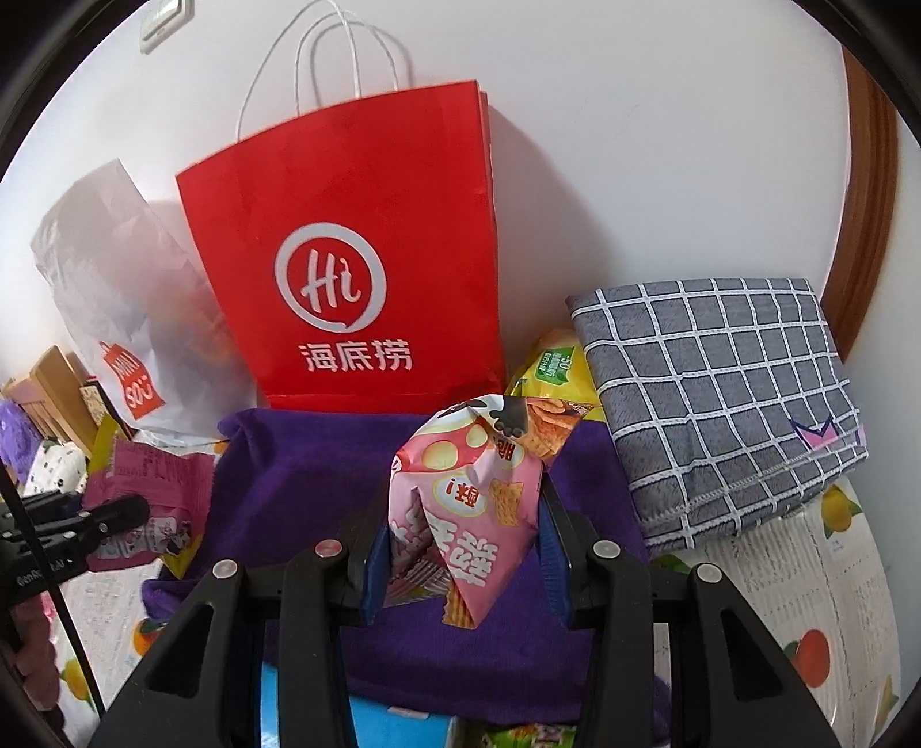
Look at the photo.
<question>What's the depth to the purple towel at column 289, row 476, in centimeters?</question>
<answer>28.3 centimeters</answer>
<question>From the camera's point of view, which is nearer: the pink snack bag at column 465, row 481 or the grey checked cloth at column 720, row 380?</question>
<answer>the pink snack bag</answer>
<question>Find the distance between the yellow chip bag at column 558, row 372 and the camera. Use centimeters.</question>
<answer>28.8 centimeters</answer>
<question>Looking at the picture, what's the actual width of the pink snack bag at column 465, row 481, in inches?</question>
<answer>1.7 inches</answer>
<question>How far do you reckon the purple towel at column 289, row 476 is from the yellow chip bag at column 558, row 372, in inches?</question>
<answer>9.9 inches</answer>
